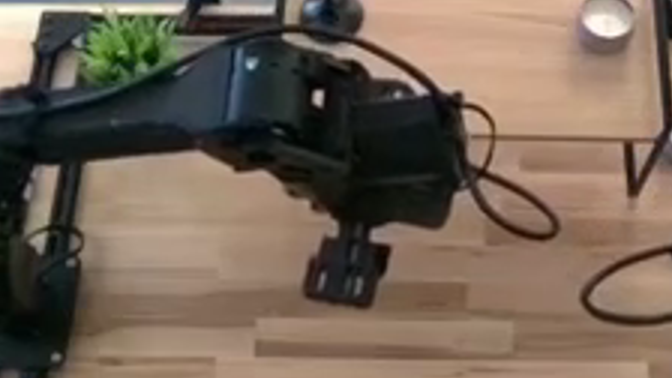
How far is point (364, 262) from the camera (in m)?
0.72
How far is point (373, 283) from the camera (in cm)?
71.9
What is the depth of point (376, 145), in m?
0.62
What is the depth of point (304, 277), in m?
0.73
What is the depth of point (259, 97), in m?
0.57
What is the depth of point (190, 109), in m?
0.58
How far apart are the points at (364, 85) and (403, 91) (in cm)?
3.3
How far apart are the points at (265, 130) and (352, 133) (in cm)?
6.2
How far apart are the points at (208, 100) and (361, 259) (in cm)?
19.4
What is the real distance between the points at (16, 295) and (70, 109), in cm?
35.7
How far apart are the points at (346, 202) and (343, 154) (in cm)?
9.2
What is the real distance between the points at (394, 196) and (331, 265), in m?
0.08
